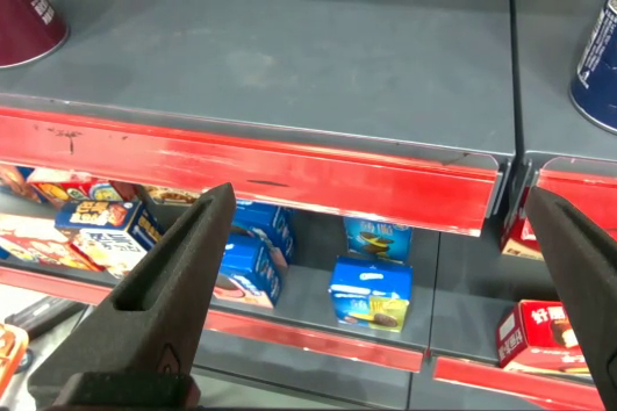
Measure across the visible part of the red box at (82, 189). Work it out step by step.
Physical size: about 16.9 cm
Endpoints: (32, 185), (135, 195)
Size in pixels = sqrt((135 - 32)^2 + (195 - 185)^2) = 103 px
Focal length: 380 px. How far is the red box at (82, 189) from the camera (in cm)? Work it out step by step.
Depth = focal length * physical size / size in pixels = 380 * 16.9 / 103 = 62.3 cm
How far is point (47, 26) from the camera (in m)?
0.263
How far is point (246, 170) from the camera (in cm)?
22.4
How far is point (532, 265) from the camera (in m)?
0.580
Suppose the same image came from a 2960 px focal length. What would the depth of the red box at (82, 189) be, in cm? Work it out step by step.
Depth = focal length * physical size / size in pixels = 2960 * 16.9 / 103 = 485.7 cm
